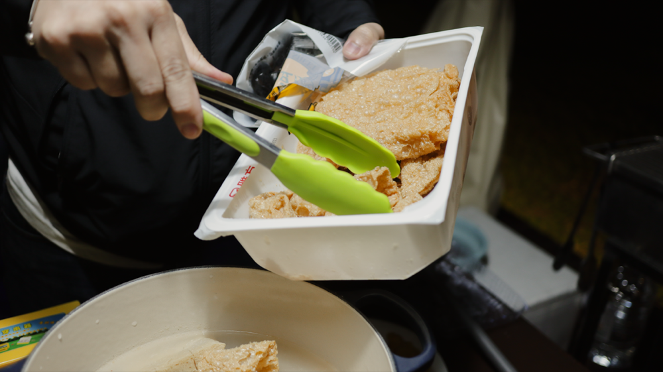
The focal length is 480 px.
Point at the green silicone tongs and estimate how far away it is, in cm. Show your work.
Pixel: (305, 128)
Endpoints: (193, 76), (398, 168)
Apparent size = √((398 − 193)² + (168 − 76)²) = 225 px
Real size ≈ 16.5 cm
Distance from the camera = focal length × real size ÷ apparent size = 480 × 16.5 ÷ 225 = 35.2 cm
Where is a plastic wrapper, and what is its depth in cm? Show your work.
Pixel: (304, 65)
Endpoints: (238, 78), (404, 44)
Apparent size = √((404 − 238)² + (78 − 44)²) = 169 px
Real size ≈ 15.5 cm
Distance from the camera = focal length × real size ÷ apparent size = 480 × 15.5 ÷ 169 = 44.0 cm
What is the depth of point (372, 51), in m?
0.456
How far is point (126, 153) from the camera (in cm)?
44.6
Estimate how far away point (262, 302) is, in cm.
37.8
